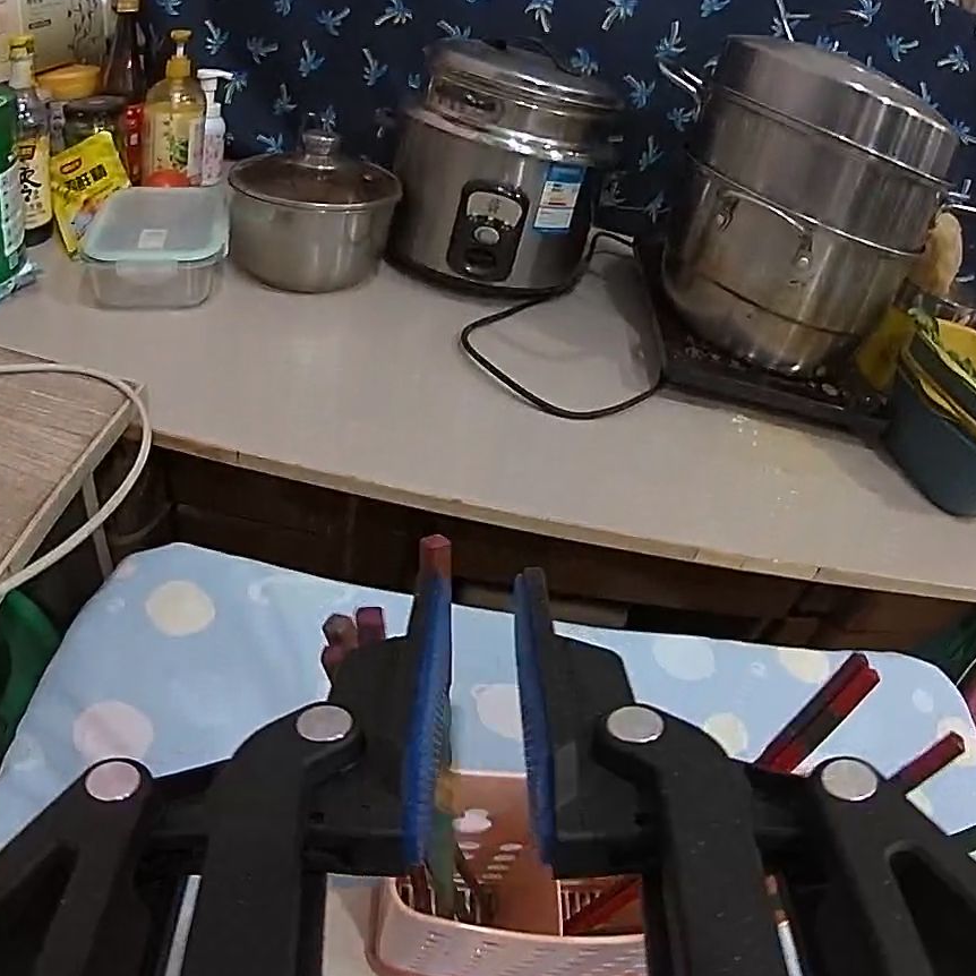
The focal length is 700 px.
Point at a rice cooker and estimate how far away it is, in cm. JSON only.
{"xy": [507, 145], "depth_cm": 67.1}
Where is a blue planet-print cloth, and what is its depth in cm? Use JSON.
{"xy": [198, 645], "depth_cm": 40.0}
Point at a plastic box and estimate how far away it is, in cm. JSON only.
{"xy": [154, 247], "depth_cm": 59.9}
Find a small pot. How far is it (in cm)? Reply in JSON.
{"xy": [306, 216], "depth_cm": 66.3}
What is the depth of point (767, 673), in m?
0.47
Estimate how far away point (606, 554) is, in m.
0.62
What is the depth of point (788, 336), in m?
0.66
